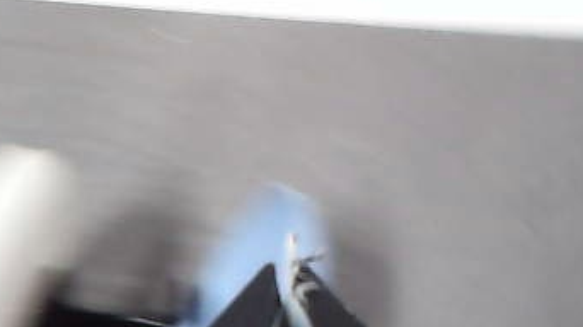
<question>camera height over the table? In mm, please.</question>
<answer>511 millimetres</answer>
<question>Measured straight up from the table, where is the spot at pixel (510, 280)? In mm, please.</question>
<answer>0 millimetres</answer>
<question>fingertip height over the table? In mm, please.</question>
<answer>397 millimetres</answer>
